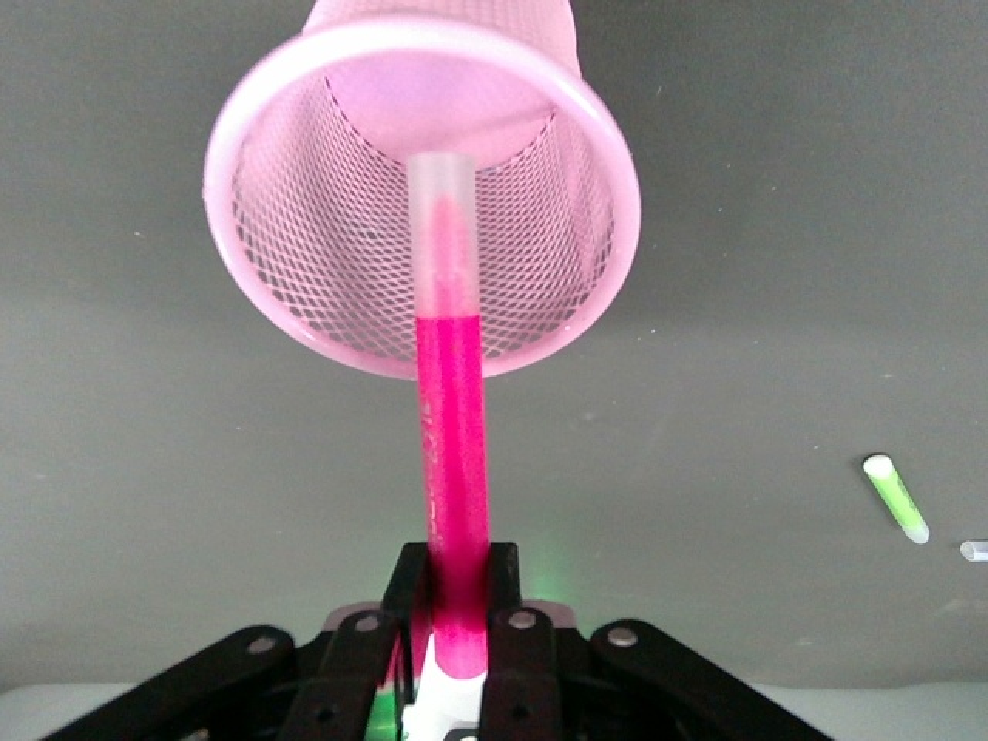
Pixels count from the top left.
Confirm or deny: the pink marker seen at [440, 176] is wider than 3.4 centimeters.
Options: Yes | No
No
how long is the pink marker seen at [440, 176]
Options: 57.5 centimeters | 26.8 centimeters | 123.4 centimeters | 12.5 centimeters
12.5 centimeters
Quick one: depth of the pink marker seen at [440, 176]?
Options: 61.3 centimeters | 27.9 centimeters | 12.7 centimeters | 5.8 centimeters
12.7 centimeters
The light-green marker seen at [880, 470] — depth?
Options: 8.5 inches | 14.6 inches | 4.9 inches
14.6 inches
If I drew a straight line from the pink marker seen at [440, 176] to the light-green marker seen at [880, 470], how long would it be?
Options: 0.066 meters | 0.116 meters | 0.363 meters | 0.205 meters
0.363 meters
